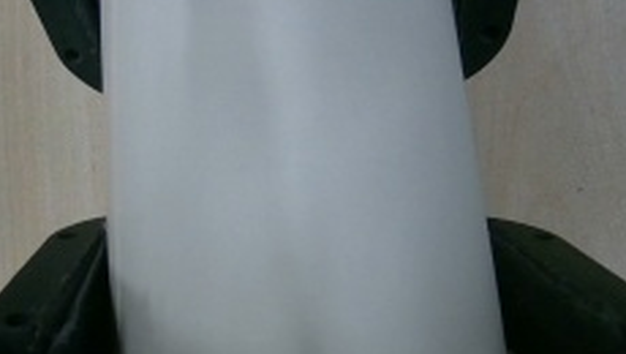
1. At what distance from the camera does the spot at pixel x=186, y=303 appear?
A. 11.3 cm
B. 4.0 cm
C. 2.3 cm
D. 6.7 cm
D. 6.7 cm
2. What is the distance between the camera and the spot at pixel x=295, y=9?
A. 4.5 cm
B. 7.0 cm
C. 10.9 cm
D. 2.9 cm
B. 7.0 cm
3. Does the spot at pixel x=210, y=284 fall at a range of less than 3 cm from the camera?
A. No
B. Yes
A. No
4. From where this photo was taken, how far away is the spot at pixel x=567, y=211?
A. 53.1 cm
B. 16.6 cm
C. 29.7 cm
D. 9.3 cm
B. 16.6 cm
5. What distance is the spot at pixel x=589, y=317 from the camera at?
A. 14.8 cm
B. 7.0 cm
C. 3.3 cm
B. 7.0 cm
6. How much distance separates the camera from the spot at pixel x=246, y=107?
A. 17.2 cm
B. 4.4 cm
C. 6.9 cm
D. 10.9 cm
C. 6.9 cm
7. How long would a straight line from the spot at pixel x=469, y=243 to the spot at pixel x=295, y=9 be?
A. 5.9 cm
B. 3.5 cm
B. 3.5 cm
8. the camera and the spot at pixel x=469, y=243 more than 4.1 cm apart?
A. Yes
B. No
A. Yes
